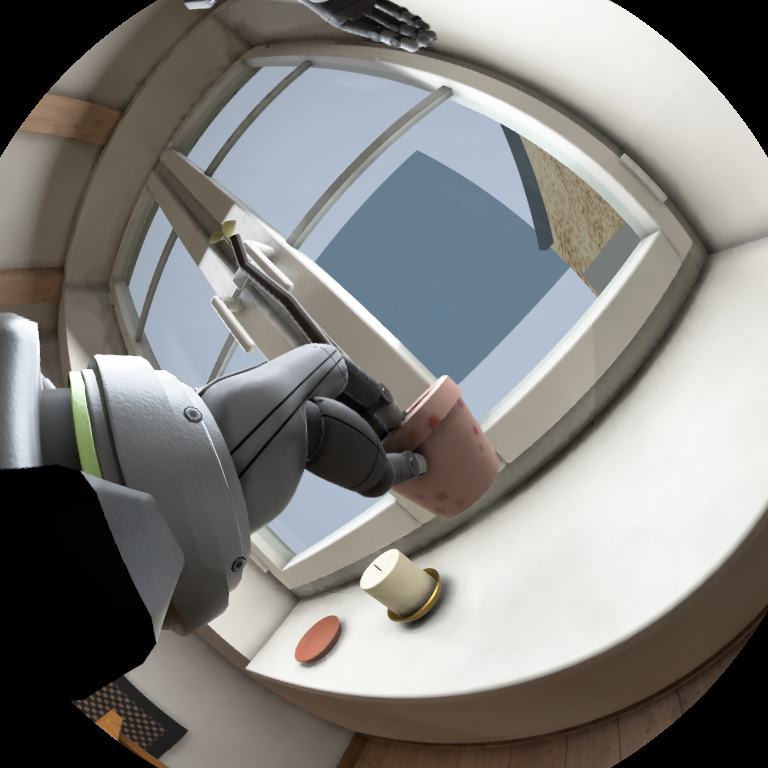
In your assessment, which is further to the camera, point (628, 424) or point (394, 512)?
point (394, 512)

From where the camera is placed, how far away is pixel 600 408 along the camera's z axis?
28.6 centimetres

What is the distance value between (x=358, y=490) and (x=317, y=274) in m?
0.336

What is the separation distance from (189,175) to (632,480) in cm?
100.6

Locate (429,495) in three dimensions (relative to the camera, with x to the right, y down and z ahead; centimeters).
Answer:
(2.8, 6.9, 15.5)

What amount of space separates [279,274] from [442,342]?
978.6cm

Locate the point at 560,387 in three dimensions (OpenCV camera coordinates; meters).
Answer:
(0.213, 0.004, 0.277)

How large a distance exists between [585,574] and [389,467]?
0.666ft

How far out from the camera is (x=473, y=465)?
153 mm

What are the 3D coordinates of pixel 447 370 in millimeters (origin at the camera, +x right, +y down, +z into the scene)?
(2369, -504, 9830)

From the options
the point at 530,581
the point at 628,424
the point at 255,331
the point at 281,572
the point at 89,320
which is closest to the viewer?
the point at 530,581

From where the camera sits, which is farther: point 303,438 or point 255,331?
point 255,331

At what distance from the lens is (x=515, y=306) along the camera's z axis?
8646mm

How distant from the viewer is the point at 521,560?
212 millimetres

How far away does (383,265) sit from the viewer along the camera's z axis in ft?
32.411

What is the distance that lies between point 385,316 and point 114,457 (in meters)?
10.525

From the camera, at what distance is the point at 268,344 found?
0.394 metres

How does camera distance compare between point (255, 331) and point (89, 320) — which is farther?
point (89, 320)

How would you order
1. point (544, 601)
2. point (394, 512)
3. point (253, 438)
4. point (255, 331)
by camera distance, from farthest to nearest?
point (255, 331) > point (394, 512) > point (544, 601) > point (253, 438)

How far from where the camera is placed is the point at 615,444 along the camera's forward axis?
21.9 cm

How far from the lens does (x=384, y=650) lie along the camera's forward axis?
0.211 m

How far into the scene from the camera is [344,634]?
0.955 feet

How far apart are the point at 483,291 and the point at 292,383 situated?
33.258 ft
